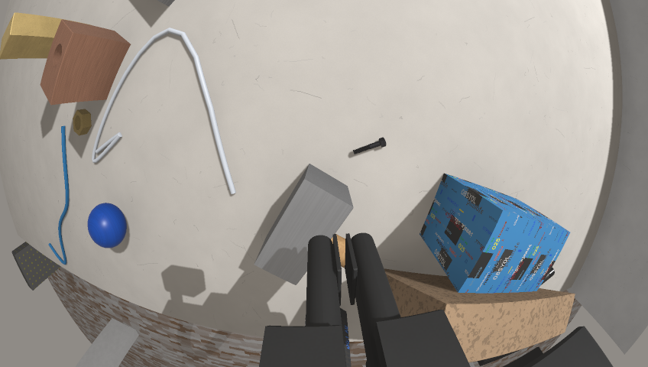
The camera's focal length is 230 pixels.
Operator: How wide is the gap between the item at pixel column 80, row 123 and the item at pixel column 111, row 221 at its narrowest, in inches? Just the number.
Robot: 3.3
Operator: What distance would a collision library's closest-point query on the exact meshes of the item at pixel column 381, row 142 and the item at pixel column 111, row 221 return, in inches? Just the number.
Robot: 9.5
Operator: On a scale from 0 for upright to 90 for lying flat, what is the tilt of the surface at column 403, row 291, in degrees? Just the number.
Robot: 0
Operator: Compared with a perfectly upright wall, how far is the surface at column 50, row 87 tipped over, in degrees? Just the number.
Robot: 89
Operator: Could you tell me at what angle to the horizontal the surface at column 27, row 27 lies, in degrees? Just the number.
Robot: 90
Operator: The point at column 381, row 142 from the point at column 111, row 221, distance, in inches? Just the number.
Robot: 10.4
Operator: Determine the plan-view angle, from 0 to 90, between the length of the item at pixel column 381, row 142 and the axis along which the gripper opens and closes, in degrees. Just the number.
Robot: 19
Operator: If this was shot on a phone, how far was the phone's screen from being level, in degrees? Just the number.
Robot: 18
